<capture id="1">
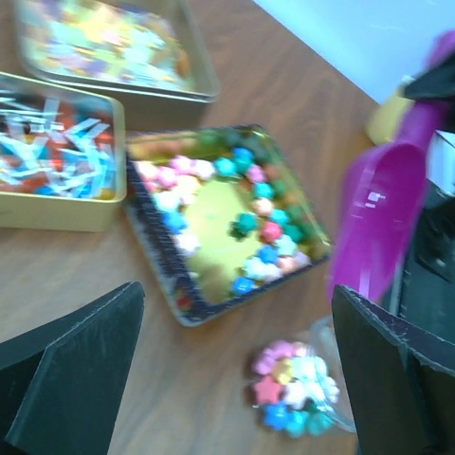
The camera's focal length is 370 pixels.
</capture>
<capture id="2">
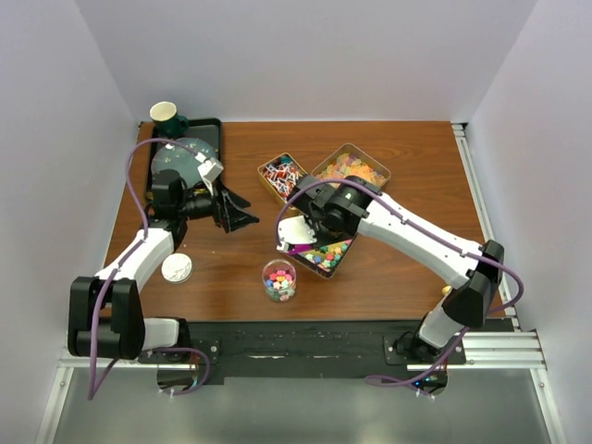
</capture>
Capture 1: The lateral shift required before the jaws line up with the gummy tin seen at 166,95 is 0.08 m to the left.
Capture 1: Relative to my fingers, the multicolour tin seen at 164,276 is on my left.
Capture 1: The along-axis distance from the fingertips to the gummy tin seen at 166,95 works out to 0.27 m.
